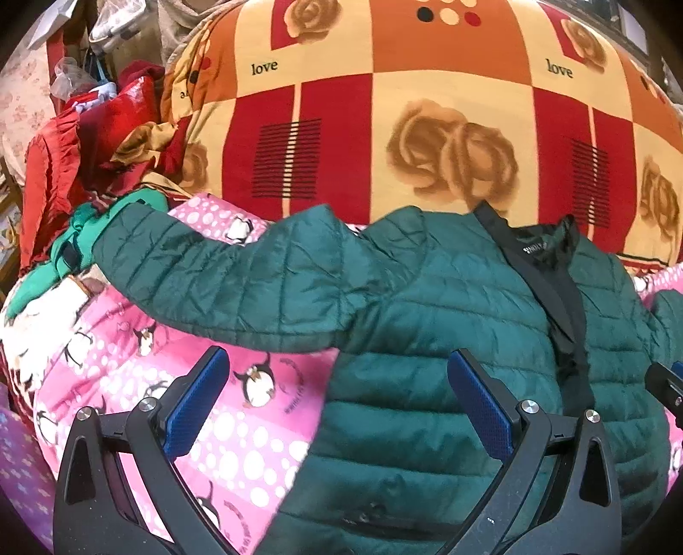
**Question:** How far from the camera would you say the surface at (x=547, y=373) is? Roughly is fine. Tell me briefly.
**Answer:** 18 centimeters, roughly.

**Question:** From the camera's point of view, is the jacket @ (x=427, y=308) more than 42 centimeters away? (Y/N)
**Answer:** N.

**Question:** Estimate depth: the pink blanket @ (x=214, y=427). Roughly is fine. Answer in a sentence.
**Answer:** I'd say 19 centimeters.

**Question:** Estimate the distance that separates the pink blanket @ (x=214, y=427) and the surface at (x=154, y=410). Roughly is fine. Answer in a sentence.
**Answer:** I'd say 16 centimeters.

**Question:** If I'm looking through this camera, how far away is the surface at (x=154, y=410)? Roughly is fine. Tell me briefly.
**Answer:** Estimated at 6 centimeters.

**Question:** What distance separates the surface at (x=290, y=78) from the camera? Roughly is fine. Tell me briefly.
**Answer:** 35 centimeters or so.

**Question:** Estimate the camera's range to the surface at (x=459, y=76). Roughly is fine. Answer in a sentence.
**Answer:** I'd say 27 centimeters.

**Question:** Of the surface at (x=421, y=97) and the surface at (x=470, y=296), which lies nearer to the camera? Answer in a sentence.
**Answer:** That would be the surface at (x=470, y=296).

